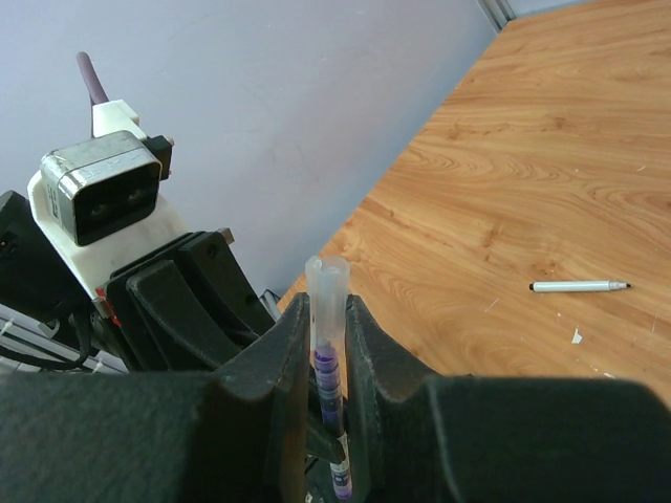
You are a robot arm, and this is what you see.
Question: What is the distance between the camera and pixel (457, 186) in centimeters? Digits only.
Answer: 59.7

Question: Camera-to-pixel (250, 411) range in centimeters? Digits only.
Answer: 4.4

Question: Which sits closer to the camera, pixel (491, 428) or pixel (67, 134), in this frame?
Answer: pixel (491, 428)

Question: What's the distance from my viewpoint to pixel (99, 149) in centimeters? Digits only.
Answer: 17.1

